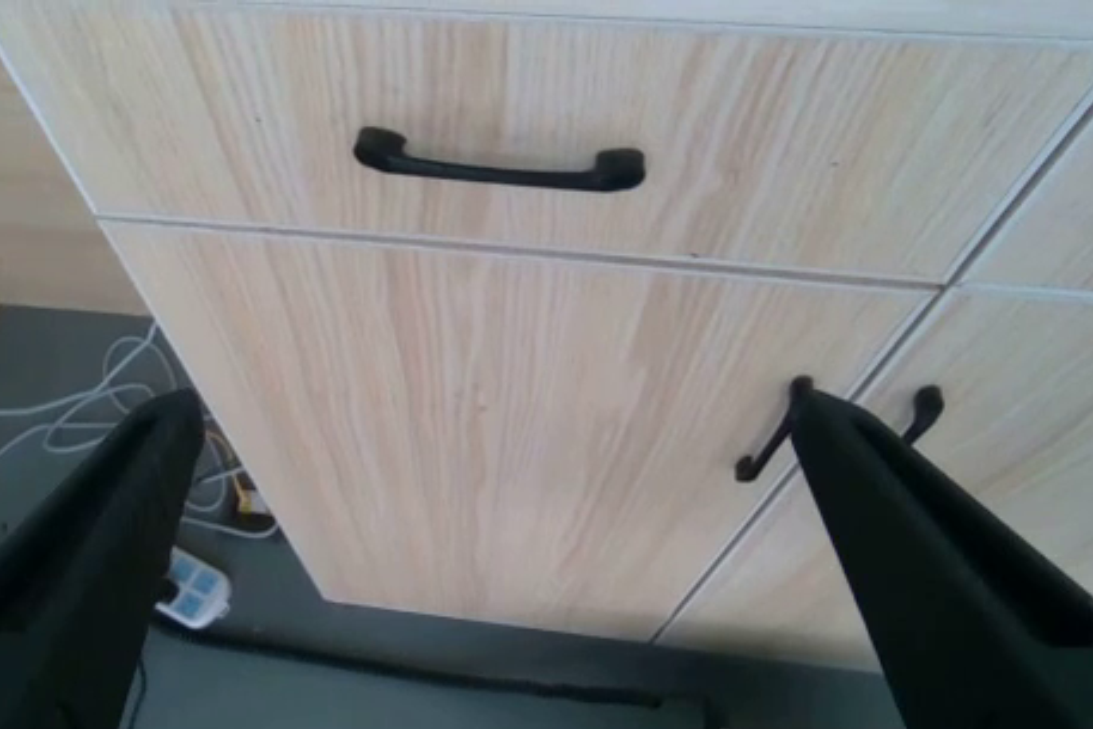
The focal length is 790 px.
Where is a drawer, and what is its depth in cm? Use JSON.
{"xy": [843, 146], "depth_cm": 30.8}
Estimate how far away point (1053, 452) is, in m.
0.485
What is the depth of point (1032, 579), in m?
0.090
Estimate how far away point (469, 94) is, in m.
0.309
